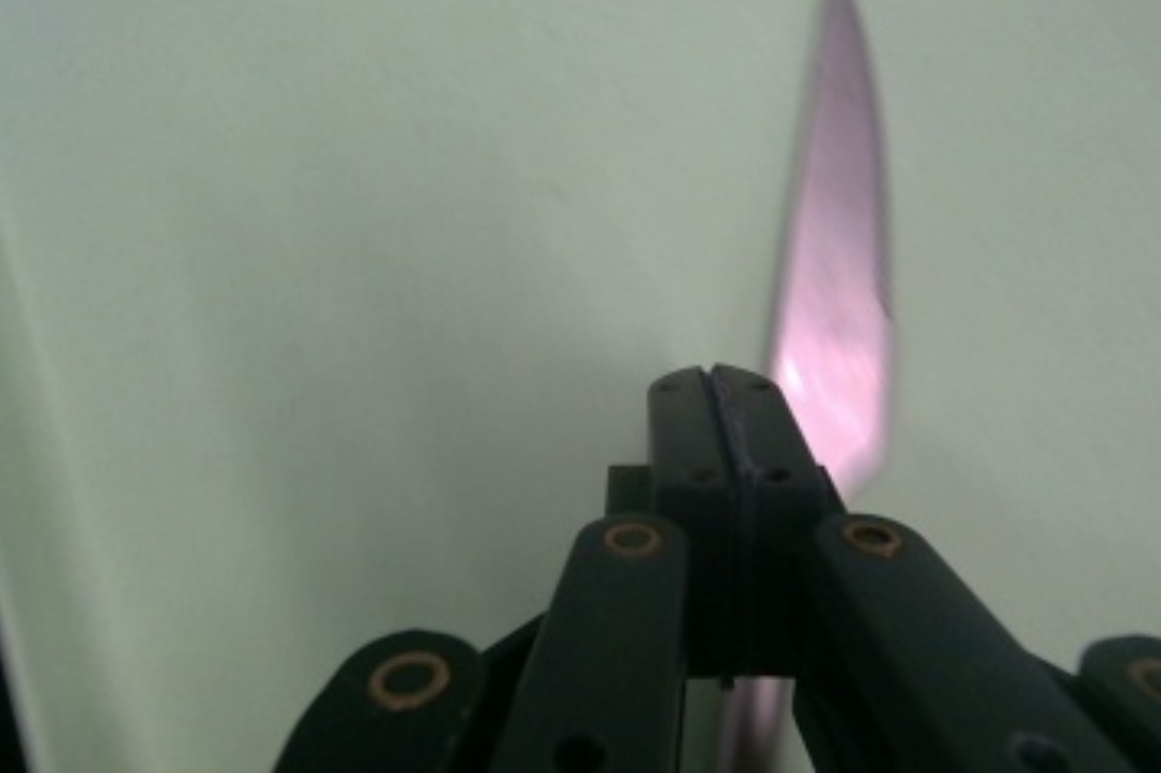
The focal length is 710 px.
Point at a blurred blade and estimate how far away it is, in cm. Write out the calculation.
Pixel: (839, 289)
Opposite edges: (788, 243), (885, 247)
Span in the image = √((885 - 788)² + (247 - 243)²) = 97 px
Physical span ≈ 1.8 cm
Distance from the camera = focal length · physical span / span in the image = 710 · 1.8 / 97 = 13.2 cm
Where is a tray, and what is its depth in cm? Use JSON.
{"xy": [363, 240], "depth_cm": 14.6}
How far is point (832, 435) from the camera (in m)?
0.126
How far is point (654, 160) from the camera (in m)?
0.139
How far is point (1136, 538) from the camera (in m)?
0.116
